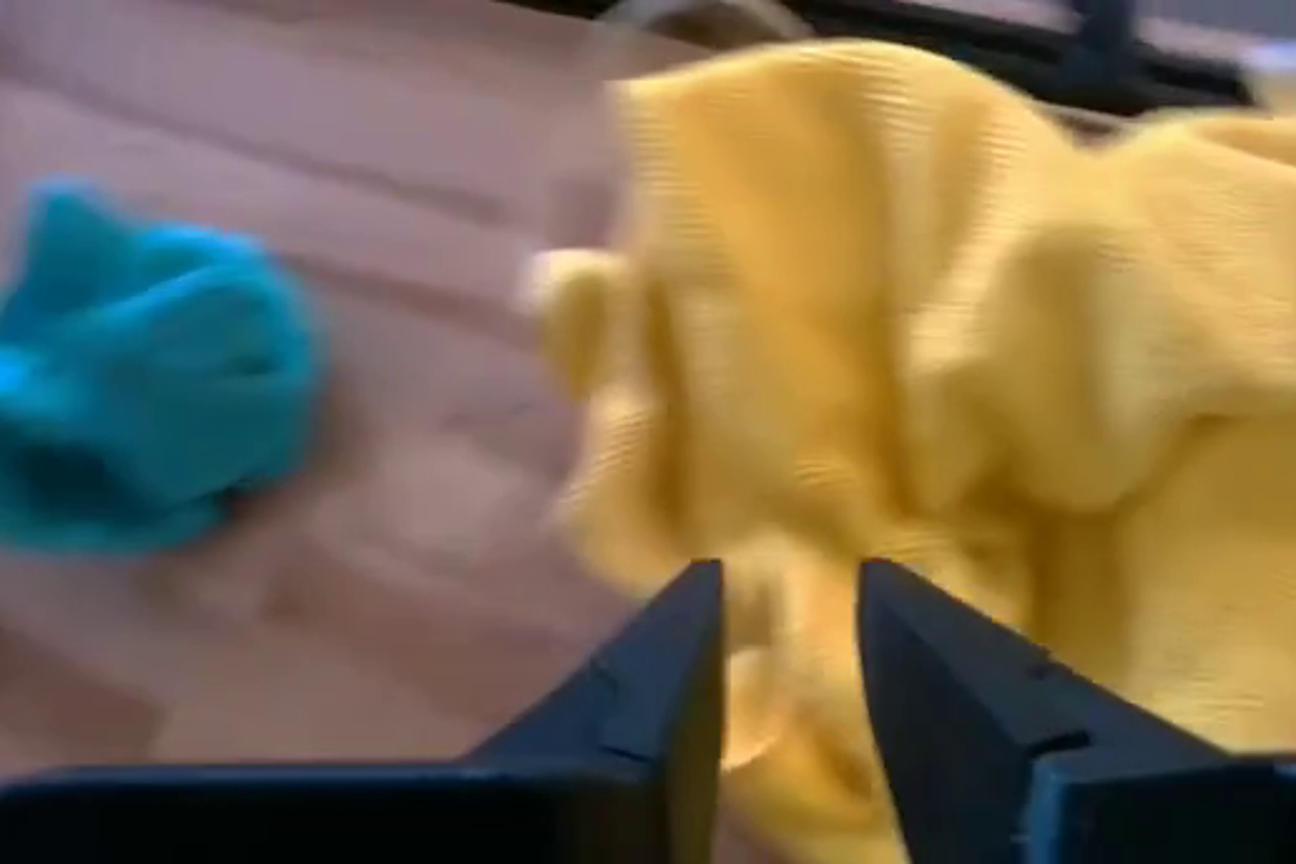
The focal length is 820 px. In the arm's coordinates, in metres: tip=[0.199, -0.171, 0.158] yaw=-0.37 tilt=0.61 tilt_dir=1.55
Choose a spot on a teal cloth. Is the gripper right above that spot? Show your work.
Teal cloth: at (116, 410)
Where the gripper would land: (875, 611)
Gap right in the picture ≈ -0.249 m
Gap up in the picture ≈ 0.066 m
Picture right, in the arm's axes = (cos(yaw), sin(yaw)) = (cos(-0.37), sin(-0.37)) = (0.932, -0.362)
Picture up, in the arm's axes = (-sin(yaw), cos(yaw)) = (0.362, 0.932)
Move = gap right × picture right + gap up × picture up = -0.249 × (0.932, -0.362) + 0.066 × (0.362, 0.932) = (-0.208, 0.152) m
Target = tip + move = (0.199, -0.171) + (-0.208, 0.152) = (-0.009, -0.019) m
Distance to move = √((-0.208)² + 0.152²) = 0.258 m
Lined up (within 0.02 m)? 0.258 ≥ 0.02, so no
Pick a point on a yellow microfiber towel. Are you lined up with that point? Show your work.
Yellow microfiber towel: at (1209, 372)
Where the gripper would land: (875, 611)
Gap right in the picture ≈ 0.067 m
Gap up in the picture ≈ 0.040 m
Picture right, in the arm's axes = (cos(yaw), sin(yaw)) = (cos(-0.37), sin(-0.37)) = (0.932, -0.362)
Picture up, in the arm's axes = (-sin(yaw), cos(yaw)) = (0.362, 0.932)
Move = gap right × picture right + gap up × picture up = 0.067 × (0.932, -0.362) + 0.040 × (0.362, 0.932) = (0.077, 0.013) m
Target = tip + move = (0.199, -0.171) + (0.077, 0.013) = (0.276, -0.158) m
Distance to move = √(0.077² + 0.013²) = 0.078 m
Lined up (within 0.02 m)? 0.078 ≥ 0.02, so no
